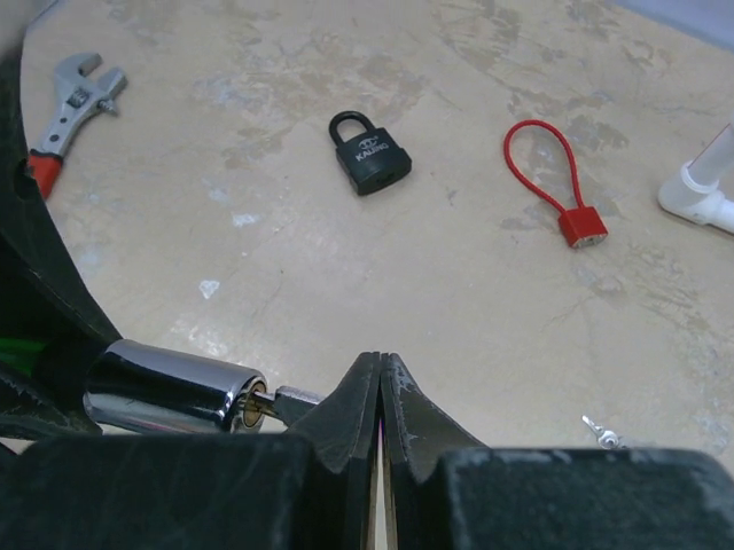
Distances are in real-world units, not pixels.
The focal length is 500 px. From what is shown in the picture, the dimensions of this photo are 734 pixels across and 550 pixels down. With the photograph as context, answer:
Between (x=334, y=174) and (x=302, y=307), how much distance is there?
134 millimetres

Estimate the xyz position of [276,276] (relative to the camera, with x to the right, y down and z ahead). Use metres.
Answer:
(-0.077, 0.002, 0.431)

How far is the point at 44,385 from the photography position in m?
0.124

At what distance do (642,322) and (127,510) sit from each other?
18.27 inches

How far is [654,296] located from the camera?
428 mm

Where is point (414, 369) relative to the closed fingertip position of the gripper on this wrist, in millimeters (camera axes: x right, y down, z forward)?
(35, 48, 254)

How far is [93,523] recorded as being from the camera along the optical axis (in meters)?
0.030

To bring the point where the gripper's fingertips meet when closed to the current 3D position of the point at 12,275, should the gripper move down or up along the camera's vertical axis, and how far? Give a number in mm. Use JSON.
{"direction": "up", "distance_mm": 28}

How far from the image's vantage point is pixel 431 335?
1.354 feet

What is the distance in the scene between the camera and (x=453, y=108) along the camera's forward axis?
504mm

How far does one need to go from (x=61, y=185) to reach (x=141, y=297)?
0.142 metres

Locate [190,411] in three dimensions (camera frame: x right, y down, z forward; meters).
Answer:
(-0.041, 0.032, 0.117)

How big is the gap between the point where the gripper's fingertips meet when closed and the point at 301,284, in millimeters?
288

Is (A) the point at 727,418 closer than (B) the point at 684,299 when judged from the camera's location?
Yes

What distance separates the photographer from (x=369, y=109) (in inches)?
19.74

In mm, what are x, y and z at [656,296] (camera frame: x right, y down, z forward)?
(256, 19, 428)

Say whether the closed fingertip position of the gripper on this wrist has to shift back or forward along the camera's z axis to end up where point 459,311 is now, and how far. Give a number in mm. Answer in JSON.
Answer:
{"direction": "forward", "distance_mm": 273}

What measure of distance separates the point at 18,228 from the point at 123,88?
0.475 meters

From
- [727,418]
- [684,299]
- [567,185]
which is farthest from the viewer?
[567,185]

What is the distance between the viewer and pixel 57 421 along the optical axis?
0.406 ft

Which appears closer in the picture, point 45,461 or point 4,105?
point 45,461

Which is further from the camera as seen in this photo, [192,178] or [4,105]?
[192,178]

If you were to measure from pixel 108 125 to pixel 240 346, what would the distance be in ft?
0.868

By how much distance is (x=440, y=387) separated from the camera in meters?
0.396

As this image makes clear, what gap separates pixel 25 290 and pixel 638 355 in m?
0.428

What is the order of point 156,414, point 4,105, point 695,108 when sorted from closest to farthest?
point 4,105
point 156,414
point 695,108

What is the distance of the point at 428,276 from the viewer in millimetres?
433
